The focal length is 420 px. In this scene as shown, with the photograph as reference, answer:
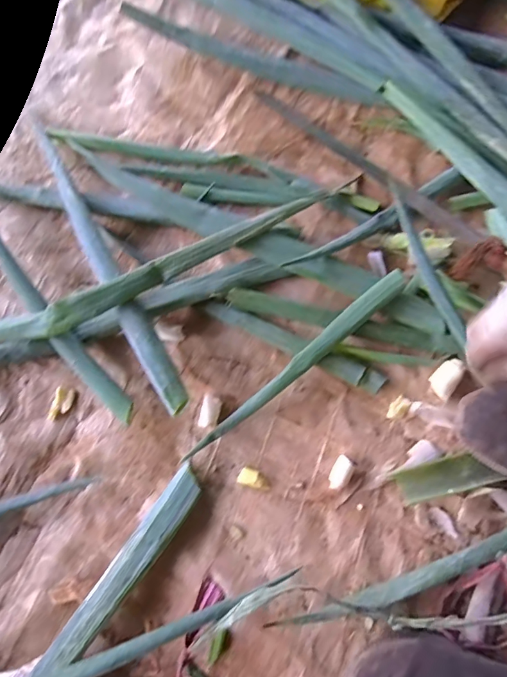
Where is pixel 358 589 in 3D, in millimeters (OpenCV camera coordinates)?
(100, 238, 402)

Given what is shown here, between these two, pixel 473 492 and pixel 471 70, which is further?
pixel 471 70

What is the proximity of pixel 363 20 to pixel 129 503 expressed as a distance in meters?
0.64

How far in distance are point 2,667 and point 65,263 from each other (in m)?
0.41

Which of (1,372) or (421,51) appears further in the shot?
(421,51)

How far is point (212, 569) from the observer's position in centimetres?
41.2

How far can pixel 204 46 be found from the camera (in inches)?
21.96

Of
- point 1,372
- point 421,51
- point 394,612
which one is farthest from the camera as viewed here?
point 421,51

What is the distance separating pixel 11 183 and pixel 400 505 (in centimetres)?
58.3

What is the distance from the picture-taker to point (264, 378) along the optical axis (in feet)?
1.49

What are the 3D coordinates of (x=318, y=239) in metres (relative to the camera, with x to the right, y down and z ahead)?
(0.076, -0.116, 0.494)

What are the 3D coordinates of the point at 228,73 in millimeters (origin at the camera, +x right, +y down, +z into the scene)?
(-34, -355, 569)

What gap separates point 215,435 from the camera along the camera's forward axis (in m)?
0.43

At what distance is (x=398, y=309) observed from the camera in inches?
18.15

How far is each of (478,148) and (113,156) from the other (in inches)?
17.43

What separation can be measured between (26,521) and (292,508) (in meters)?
0.27

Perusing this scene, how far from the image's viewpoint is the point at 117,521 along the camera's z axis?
0.43m

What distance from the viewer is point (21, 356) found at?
0.47m

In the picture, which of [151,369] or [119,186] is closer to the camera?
[151,369]

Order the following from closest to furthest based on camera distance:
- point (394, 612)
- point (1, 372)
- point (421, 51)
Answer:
point (394, 612) < point (1, 372) < point (421, 51)

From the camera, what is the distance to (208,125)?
551 mm

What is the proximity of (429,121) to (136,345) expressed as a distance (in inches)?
16.96

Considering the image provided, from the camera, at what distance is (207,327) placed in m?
0.48
